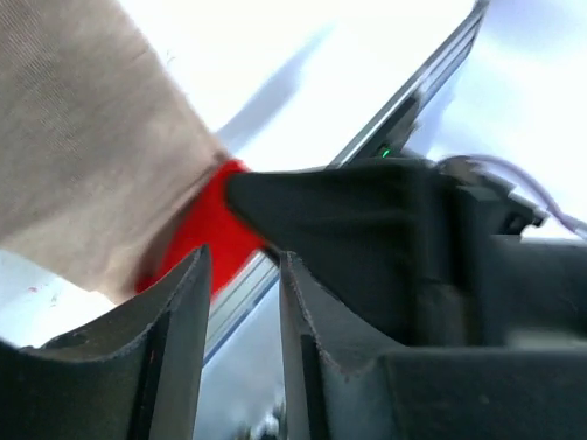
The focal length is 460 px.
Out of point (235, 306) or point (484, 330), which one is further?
point (235, 306)

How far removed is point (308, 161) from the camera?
34.3 centimetres

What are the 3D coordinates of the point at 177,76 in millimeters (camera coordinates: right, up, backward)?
(-46, 57, -176)

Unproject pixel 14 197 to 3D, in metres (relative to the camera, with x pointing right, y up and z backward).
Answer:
(-0.090, 0.007, -0.141)

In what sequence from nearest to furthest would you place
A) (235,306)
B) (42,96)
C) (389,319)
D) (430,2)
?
(42,96), (389,319), (235,306), (430,2)

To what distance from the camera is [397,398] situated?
3.2 cm

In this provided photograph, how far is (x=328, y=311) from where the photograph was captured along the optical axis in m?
0.095

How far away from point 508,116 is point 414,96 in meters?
0.239

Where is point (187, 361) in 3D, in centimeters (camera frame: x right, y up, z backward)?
(-2.3, -3.0, -9.7)

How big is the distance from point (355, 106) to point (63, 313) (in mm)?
266

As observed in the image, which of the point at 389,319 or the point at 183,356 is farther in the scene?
the point at 389,319

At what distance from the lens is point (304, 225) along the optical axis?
0.185 meters

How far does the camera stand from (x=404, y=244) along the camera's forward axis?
0.574 feet

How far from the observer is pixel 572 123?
2.006ft

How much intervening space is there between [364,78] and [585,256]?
0.226 meters

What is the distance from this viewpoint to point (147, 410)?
67 millimetres

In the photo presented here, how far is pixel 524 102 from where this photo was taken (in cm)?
63.2

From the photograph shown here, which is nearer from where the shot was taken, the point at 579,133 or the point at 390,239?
the point at 390,239

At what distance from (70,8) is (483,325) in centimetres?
15.7

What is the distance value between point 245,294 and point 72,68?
0.258 metres

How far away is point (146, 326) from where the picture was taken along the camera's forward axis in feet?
0.269

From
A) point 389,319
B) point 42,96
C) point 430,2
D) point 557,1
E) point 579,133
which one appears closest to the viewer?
point 42,96

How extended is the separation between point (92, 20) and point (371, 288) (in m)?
0.129
